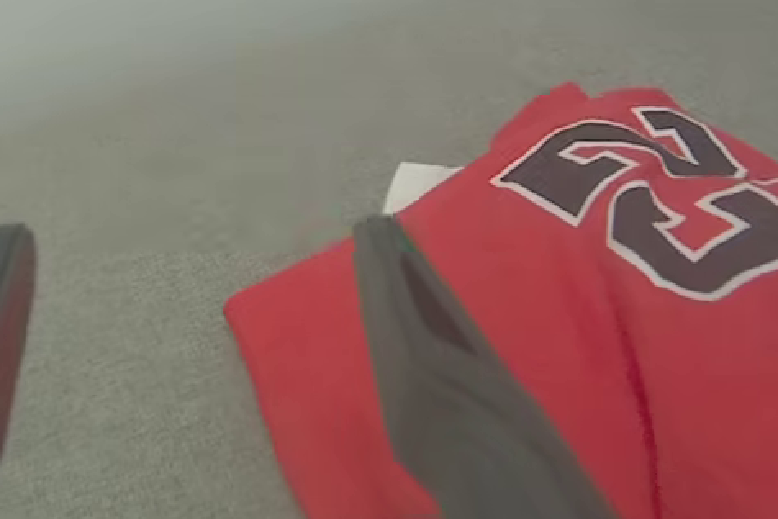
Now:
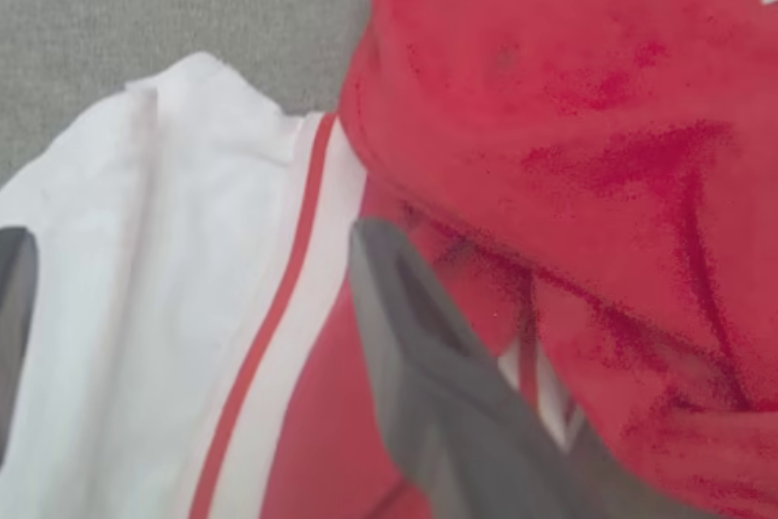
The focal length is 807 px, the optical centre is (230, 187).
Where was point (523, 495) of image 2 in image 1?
on the gripper
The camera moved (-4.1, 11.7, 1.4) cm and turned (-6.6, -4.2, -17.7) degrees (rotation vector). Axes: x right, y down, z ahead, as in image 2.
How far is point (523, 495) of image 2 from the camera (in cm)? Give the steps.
Match in image 1: it moves with the camera, so can't triangulate
Depth by eye ≈ 6.7 cm
